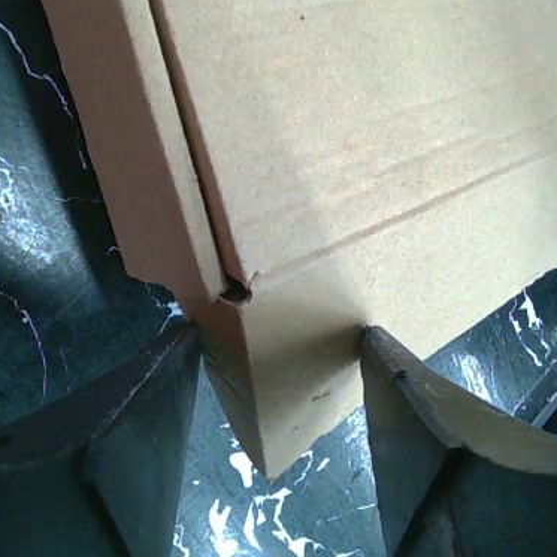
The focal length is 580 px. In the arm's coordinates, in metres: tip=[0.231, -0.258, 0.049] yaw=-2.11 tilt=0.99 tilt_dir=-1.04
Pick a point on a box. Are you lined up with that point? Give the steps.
Box: at (344, 100)
Spot straight below the gripper: (276, 339)
Gap right in the image ≈ 0.003 m
Gap up in the image ≈ 0.057 m
Image right, in the arm's axes = (cos(yaw), sin(yaw)) = (cos(-2.11), sin(-2.11)) = (-0.513, -0.858)
Image up, in the arm's axes = (-sin(yaw), cos(yaw)) = (0.858, -0.513)
Move = gap right × image right + gap up × image up = 0.003 × (-0.513, -0.858) + 0.057 × (0.858, -0.513) = (0.047, -0.032) m
Goal = tip + move = (0.231, -0.258) + (0.047, -0.032) = (0.278, -0.290) m
Length of the move = √(0.047² + (-0.032)²) = 0.057 m
Lined up (within 0.02 m)? 0.057 ≥ 0.02, so no
